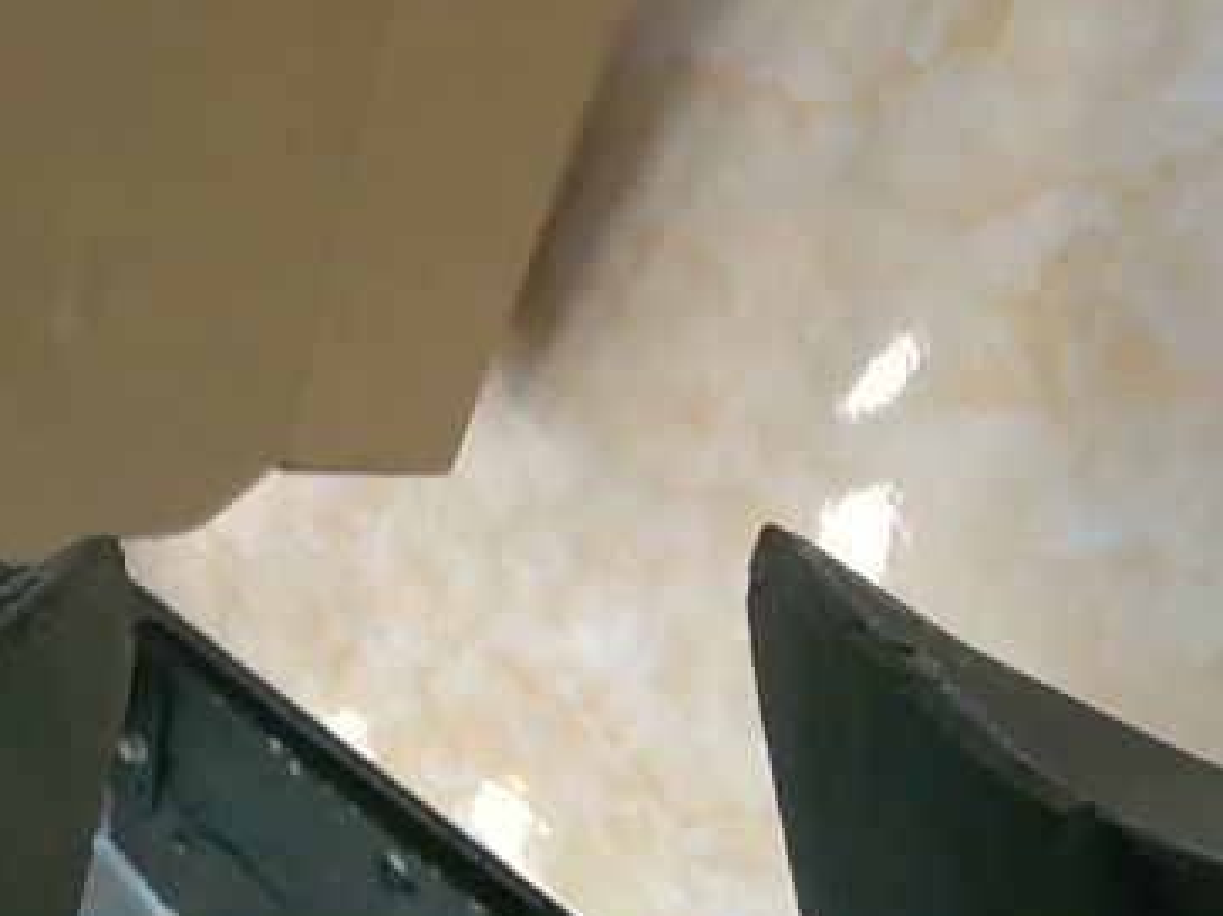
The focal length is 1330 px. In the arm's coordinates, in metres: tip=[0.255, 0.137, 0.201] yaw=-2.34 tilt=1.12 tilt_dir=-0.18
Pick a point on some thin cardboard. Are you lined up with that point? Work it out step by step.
Thin cardboard: pixel (180, 126)
Where the gripper would land if lowered straight down: (1134, 468)
Offset right in the image: about -0.128 m
Offset up in the image: about 0.069 m
Image right, in the arm's axes = (cos(yaw), sin(yaw)) = (cos(-2.34), sin(-2.34)) = (-0.696, -0.718)
Image up, in the arm's axes = (-sin(yaw), cos(yaw)) = (0.718, -0.696)
Move = offset right * image right + offset up * image up = -0.128 * (-0.696, -0.718) + 0.069 * (0.718, -0.696) = (0.139, 0.044) m
New position = tip + move = (0.255, 0.137) + (0.139, 0.044) = (0.394, 0.181) m
Distance to move = sqrt(0.139^2 + 0.044^2) = 0.146 m
Lined up (within 0.02 m)? 0.146 >= 0.02, so no
